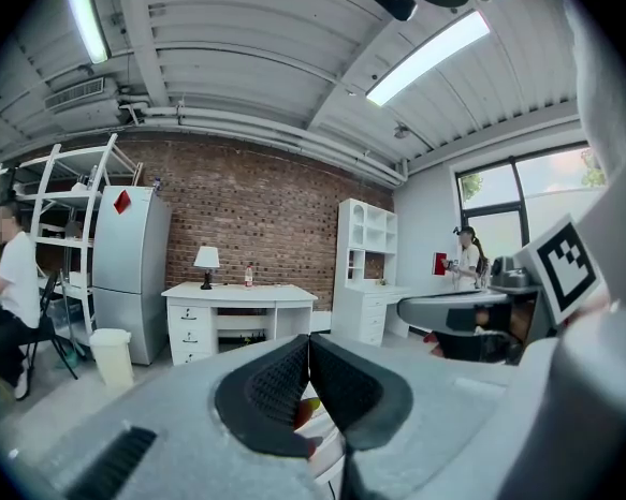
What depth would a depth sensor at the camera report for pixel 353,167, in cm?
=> 233 cm
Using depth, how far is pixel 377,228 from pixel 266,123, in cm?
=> 196 cm
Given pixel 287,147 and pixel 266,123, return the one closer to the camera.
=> pixel 266,123
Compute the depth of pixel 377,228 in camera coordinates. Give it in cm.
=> 228 cm
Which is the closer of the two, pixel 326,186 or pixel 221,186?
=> pixel 221,186
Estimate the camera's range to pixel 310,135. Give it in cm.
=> 172 cm
